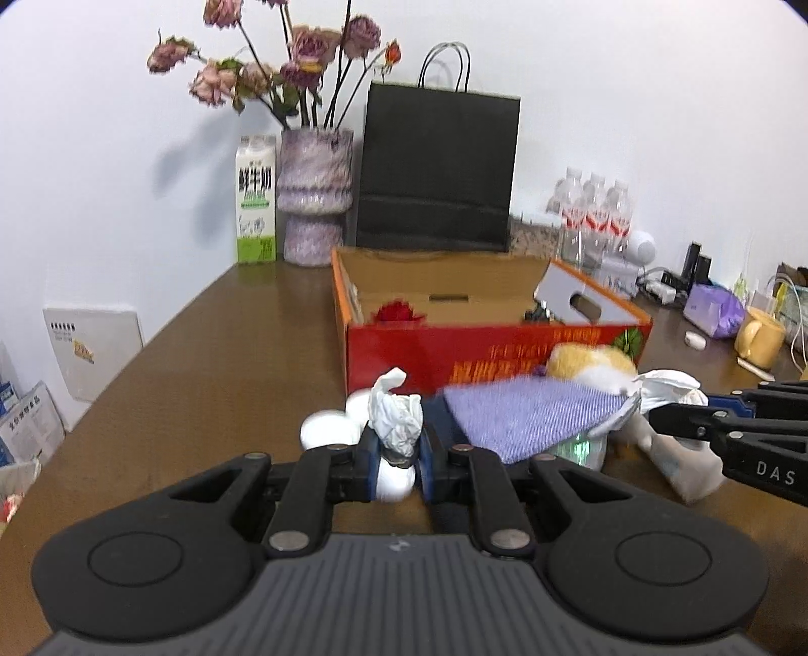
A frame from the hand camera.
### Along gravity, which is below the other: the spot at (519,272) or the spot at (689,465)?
The spot at (689,465)

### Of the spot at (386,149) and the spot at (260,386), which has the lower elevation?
The spot at (260,386)

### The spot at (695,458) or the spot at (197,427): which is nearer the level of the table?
The spot at (197,427)

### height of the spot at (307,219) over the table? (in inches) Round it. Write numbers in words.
Three inches

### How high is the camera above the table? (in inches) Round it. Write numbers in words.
Eight inches

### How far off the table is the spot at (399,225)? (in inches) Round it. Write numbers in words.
Three inches

